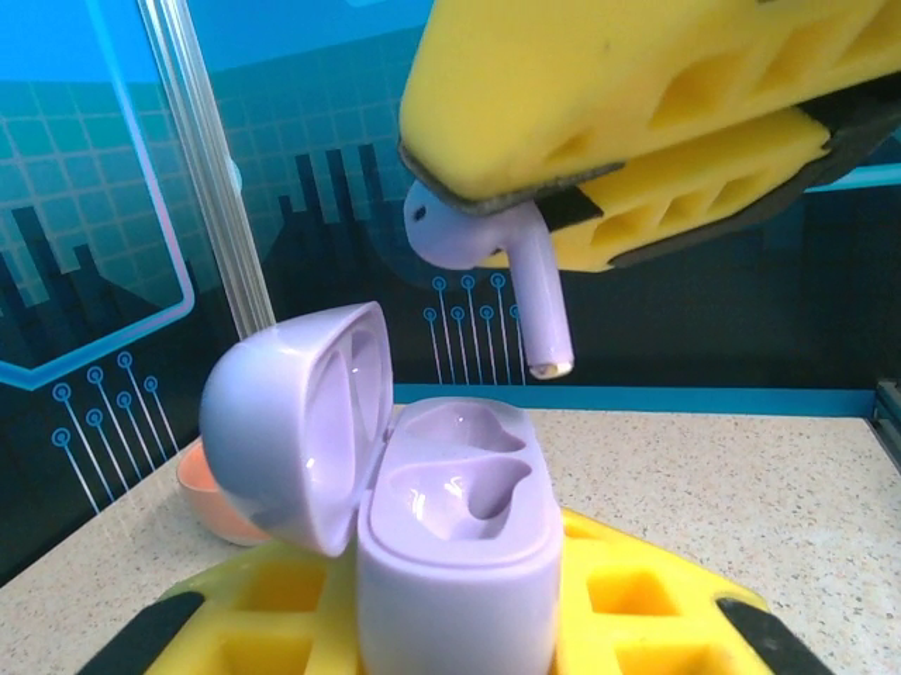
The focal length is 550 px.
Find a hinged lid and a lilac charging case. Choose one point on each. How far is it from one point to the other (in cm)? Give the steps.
Hinged lid: pixel (287, 423), depth ≈ 5.1 cm
Lilac charging case: pixel (458, 563), depth ≈ 4.6 cm
Gap in the image plane ≈ 1.9 cm
Depth gap = 5.1 - 4.6 = 0.5 cm
Total distance = √(gap in the image plane² + depth gap²) = √(1.9² + 0.5²) = 2.0 cm
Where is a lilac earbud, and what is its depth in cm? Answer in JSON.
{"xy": [486, 241], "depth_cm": 7.0}
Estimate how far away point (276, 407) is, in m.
0.051
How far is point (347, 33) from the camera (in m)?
0.587
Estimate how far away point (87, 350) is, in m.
0.550
